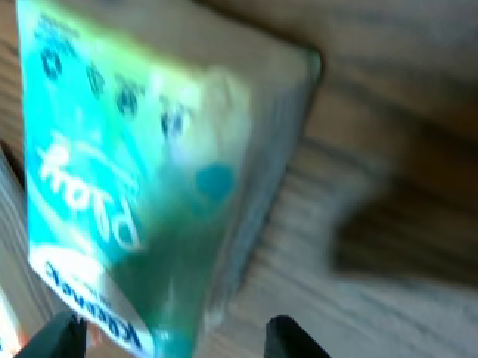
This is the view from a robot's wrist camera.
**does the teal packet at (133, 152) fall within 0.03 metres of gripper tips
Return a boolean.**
False

